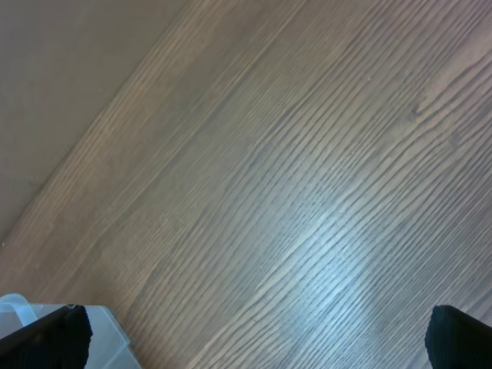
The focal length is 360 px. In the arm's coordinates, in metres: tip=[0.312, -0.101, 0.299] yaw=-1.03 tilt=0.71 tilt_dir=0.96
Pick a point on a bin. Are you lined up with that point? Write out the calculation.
Bin: pixel (9, 313)
Going straight down, the gripper lands at: (350, 285)
Error right in the image ≈ -0.343 m
Error up in the image ≈ -0.031 m
Image right, in the arm's axes = (cos(yaw), sin(yaw)) = (cos(-1.03), sin(-1.03)) = (0.515, -0.857)
Image up, in the arm's axes = (-sin(yaw), cos(yaw)) = (0.857, 0.515)
Move = error right · image right + error up · image up = -0.343 · (0.515, -0.857) + (-0.031) · (0.857, 0.515) = (-0.203, 0.278) m
New position = tip + move = (0.312, -0.101) + (-0.203, 0.278) = (0.109, 0.177) m
Length of the move = √((-0.203)² + 0.278²) = 0.344 m
Lined up (within 0.02 m)? 0.344 ≥ 0.02, so no
